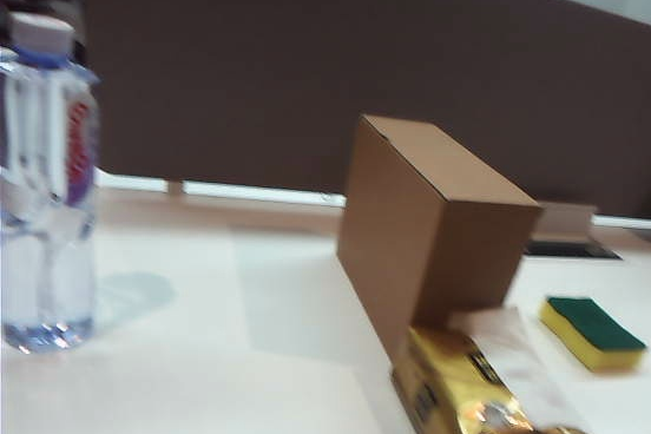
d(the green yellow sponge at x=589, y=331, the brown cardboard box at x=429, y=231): 26.2 cm
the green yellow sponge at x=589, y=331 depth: 58.3 cm
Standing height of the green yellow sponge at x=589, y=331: 2.8 cm
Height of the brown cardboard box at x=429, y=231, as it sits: 17.4 cm
